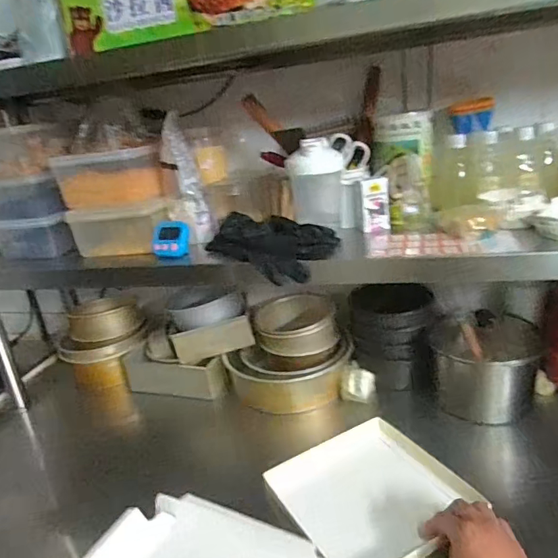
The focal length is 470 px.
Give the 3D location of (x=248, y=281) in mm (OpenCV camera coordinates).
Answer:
(-65, 5, 1006)

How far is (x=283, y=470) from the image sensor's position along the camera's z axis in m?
0.713

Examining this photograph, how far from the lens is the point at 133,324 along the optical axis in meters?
1.104

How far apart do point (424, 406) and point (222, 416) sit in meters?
0.402

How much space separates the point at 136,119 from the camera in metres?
0.920

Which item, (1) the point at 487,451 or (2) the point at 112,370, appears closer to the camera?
(1) the point at 487,451

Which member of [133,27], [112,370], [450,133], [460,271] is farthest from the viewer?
[112,370]

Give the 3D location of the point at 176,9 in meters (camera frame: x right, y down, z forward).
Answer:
(-0.142, -0.372, 0.649)

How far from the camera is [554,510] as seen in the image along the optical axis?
0.839 metres

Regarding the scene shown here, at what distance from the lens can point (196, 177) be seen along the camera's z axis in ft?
2.780

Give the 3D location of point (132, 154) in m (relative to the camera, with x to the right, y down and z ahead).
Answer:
(-0.252, -0.214, 0.811)

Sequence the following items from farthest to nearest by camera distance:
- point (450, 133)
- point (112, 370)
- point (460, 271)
point (112, 370)
point (460, 271)
point (450, 133)

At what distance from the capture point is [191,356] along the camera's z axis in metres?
0.943

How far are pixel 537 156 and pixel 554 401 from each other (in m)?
0.424

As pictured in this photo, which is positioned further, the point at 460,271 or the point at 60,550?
the point at 60,550

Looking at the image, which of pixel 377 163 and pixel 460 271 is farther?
pixel 460 271

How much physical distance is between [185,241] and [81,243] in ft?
0.711

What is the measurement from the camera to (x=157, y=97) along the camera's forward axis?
3.050ft

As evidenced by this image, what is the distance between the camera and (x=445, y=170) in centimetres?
82.0

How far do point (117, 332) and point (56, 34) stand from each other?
2.018 feet

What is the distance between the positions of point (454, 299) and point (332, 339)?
252mm

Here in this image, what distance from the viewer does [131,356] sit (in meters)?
1.006

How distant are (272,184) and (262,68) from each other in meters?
0.252
